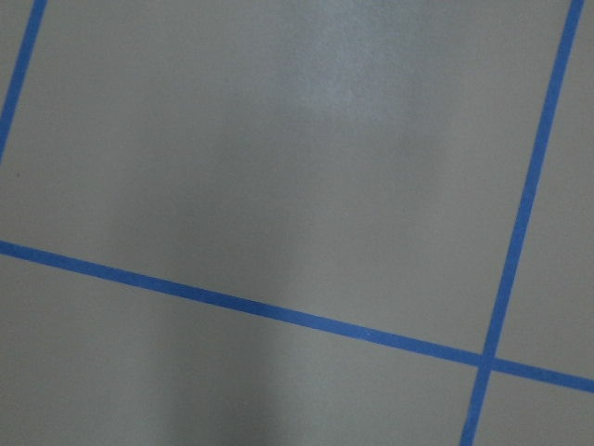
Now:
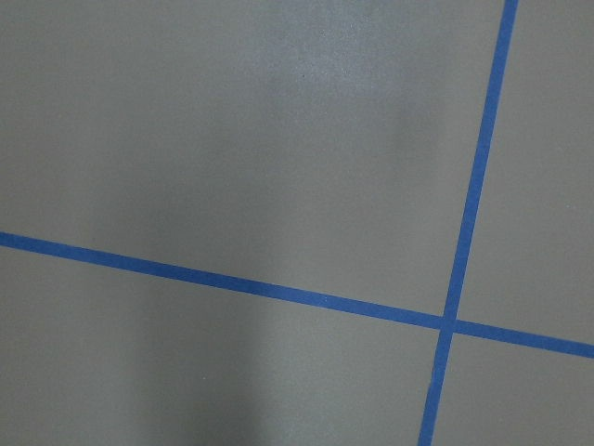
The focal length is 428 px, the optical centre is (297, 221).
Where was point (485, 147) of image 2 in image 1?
[532, 189]
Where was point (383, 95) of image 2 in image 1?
[433, 134]
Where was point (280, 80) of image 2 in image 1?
[334, 116]
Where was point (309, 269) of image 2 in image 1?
[353, 301]
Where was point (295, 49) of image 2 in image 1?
[349, 87]
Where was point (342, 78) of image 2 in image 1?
[393, 116]
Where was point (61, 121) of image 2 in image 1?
[122, 147]
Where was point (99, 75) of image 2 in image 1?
[160, 105]
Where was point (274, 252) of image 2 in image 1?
[319, 282]
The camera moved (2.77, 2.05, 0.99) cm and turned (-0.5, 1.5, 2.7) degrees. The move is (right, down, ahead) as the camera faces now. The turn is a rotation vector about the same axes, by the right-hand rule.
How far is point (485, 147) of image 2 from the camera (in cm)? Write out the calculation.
Match in image 1: (532, 189)
Lens distortion: small
With the camera's turn undone = (532, 189) rotated by (0.5, -1.5, -2.7) degrees = (516, 175)
Disparity in x = 516 − 485 = 31 px
Pixels from centre = 516 − 297 = 219 px
Depth = (focal length × move right − pixels from centre × move ahead) ÷ disparity = (428 × 2.77 − 219 × 0.99) ÷ 31 = (1185.56 − 216.81) ÷ 31 = 968.75 ÷ 31 = 31.2 cm
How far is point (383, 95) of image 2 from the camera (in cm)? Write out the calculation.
Match in image 1: (433, 134)
Lens distortion: small
With the camera's turn undone = (433, 134) rotated by (0.5, -1.5, -2.7) degrees = (417, 125)
Disparity in x = 417 − 383 = 34 px
Pixels from centre = 417 − 297 = 120 px
Depth = (focal length × move right − pixels from centre × move ahead) ÷ disparity = (428 × 2.77 − 120 × 0.99) ÷ 34 = (1185.56 − 118.8) ÷ 34 = 1066.76 ÷ 34 = 31.4 cm
